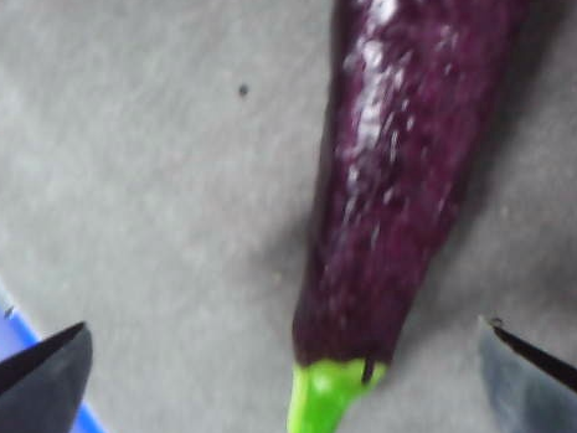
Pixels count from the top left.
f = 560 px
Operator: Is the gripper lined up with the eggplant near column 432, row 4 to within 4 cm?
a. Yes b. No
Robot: b
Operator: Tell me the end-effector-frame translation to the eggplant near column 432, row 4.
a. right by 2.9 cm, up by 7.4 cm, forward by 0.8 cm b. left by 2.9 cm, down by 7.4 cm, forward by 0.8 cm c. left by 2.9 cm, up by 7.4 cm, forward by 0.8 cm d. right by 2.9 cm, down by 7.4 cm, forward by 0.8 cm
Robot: a
